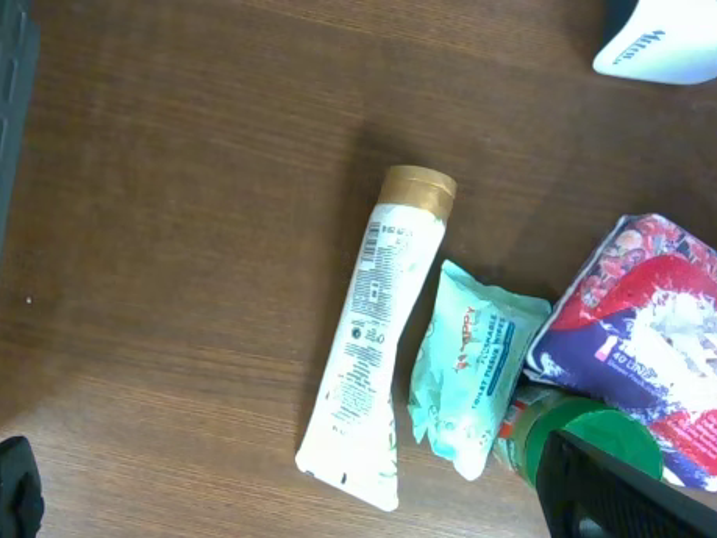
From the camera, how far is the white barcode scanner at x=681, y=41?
32.0 centimeters
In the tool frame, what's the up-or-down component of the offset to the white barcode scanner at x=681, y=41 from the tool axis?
7.0 centimeters up
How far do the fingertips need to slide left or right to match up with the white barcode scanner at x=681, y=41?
24.9 centimeters to the right
